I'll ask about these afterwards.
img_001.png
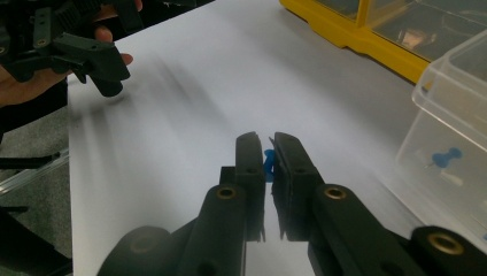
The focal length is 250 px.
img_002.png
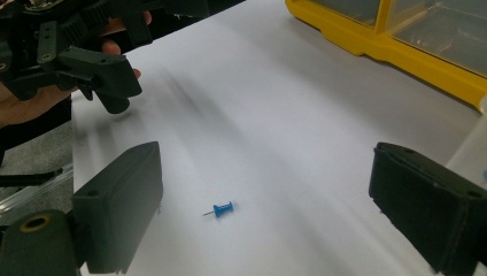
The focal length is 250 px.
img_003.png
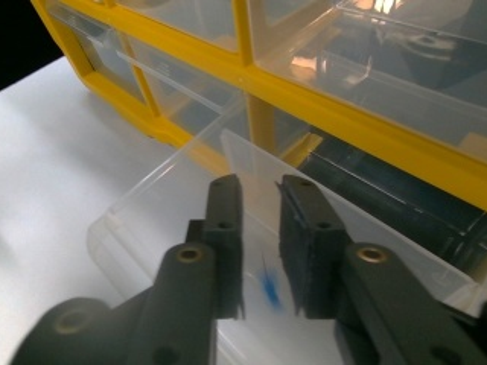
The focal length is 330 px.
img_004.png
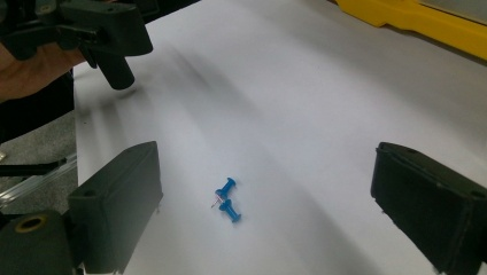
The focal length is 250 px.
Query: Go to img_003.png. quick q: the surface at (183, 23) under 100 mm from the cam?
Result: No.
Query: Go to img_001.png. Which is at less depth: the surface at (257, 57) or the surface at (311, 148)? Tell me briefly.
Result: The surface at (311, 148) is nearer.
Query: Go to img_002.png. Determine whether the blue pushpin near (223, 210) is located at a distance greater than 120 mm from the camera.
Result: Yes.
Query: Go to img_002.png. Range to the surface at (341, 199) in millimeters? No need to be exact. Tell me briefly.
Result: Maybe 168 mm.
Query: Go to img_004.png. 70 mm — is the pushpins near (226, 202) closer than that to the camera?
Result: No.
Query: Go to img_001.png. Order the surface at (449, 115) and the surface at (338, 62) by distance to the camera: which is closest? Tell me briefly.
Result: Should be the surface at (449, 115).
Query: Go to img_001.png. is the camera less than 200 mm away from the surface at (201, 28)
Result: No.
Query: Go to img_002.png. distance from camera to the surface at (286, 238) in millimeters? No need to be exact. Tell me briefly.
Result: That's 160 mm.
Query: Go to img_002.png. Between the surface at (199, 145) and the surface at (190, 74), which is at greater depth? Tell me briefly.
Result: The surface at (190, 74) is the farther one.
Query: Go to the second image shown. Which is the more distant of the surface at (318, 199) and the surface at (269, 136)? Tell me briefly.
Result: The surface at (269, 136) is further away.
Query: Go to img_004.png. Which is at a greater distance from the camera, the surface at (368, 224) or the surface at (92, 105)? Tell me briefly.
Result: The surface at (92, 105) is more distant.
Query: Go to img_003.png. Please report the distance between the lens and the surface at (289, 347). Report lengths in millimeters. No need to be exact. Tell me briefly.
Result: About 187 mm from the camera.
